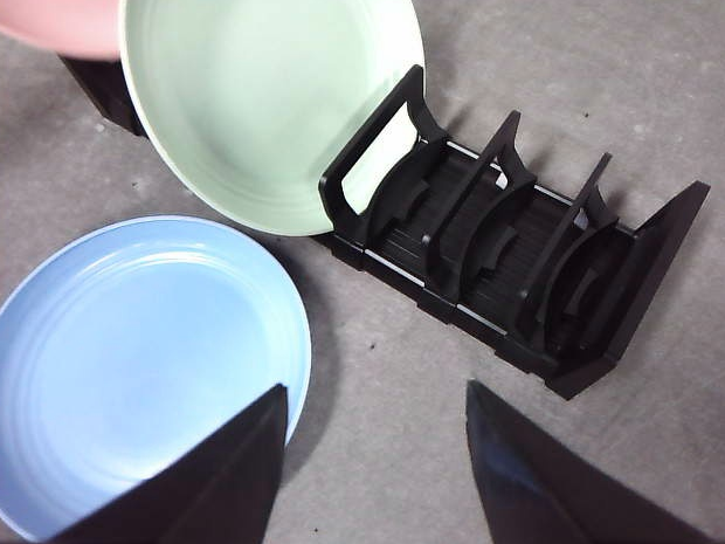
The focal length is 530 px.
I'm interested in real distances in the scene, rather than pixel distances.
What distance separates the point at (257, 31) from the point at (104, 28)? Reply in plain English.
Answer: 11.3 centimeters or so.
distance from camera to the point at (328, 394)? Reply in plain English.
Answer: Its depth is about 32.2 centimeters.
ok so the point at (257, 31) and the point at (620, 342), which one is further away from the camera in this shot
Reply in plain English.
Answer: The point at (257, 31) is more distant.
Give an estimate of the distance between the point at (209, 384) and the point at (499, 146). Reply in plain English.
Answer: Estimated: 22.6 centimeters.
